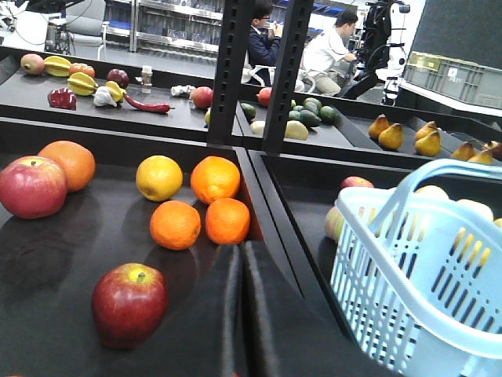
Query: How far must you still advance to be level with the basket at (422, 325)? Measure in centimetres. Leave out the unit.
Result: 14.7
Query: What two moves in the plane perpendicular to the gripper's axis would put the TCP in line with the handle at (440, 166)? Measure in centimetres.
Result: right 19.0, then down 6.0
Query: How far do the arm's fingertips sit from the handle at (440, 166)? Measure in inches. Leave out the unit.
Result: 12.3
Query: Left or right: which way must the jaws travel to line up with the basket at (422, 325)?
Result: right
